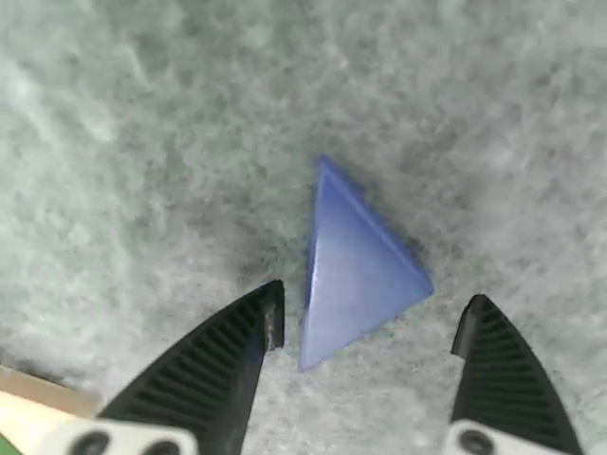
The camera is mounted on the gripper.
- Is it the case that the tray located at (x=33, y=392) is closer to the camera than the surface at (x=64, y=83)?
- no
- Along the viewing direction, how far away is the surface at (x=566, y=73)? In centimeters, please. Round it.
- approx. 10 cm
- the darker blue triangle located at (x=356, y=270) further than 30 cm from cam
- no
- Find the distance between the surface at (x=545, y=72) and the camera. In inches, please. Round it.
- approx. 4 in
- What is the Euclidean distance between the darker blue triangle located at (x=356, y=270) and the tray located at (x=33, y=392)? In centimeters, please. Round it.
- approx. 12 cm
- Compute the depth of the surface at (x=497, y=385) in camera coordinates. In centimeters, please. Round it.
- approx. 9 cm
